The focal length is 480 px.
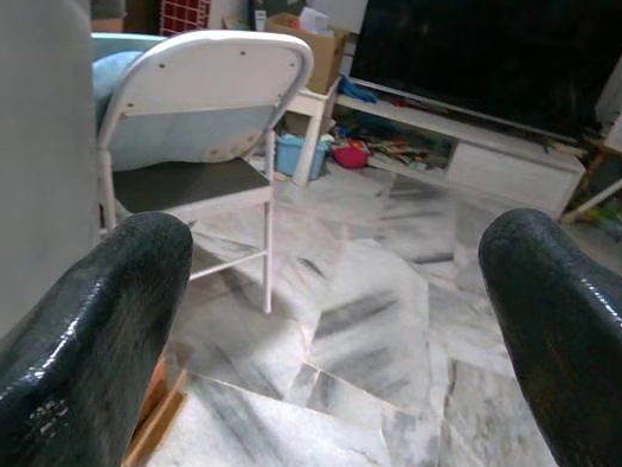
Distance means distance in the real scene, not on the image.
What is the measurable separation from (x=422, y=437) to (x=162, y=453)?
1.830 feet

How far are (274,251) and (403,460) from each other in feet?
2.49

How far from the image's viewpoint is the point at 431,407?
3.837 ft

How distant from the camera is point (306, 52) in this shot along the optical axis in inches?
37.10

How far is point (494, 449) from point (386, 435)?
0.25m

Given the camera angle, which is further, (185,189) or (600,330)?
(185,189)

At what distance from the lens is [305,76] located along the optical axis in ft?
3.31

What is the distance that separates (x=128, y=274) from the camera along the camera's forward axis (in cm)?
7.5

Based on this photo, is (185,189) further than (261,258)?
No

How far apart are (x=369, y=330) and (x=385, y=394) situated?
21.9cm

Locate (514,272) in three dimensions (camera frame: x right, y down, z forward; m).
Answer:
(0.037, 0.007, 0.090)

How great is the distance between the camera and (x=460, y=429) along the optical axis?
44.54 inches

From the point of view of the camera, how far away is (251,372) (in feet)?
3.71

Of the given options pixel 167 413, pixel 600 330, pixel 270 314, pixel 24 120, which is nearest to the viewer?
pixel 600 330

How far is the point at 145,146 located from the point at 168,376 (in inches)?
19.99

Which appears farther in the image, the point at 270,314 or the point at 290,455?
the point at 270,314

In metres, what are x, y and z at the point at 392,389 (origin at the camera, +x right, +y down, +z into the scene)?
(0.198, 0.379, 1.188)

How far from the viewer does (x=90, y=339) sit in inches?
2.41

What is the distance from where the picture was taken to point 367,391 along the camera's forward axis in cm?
116.2

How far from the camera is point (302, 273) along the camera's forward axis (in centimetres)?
150.8

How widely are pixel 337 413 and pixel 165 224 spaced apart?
107.5 centimetres

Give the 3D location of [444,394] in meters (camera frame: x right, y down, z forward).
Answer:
(0.331, 0.397, 1.212)

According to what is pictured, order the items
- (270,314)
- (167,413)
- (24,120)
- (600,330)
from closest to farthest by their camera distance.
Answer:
(600,330)
(24,120)
(167,413)
(270,314)
